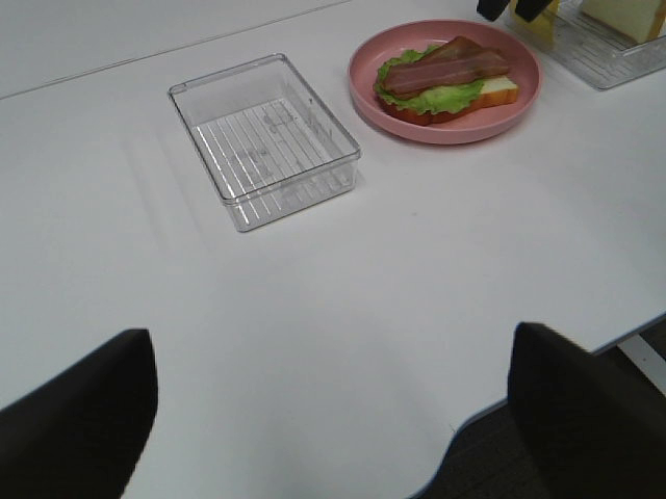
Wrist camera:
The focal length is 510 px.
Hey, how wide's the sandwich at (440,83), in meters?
0.147 meters

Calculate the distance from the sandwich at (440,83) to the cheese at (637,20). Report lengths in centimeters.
26.8 centimeters

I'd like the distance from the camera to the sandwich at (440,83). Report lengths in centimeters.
54.6 centimeters

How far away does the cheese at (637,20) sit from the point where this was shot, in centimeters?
60.9 centimeters

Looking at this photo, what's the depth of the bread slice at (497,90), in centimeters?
54.6 centimeters

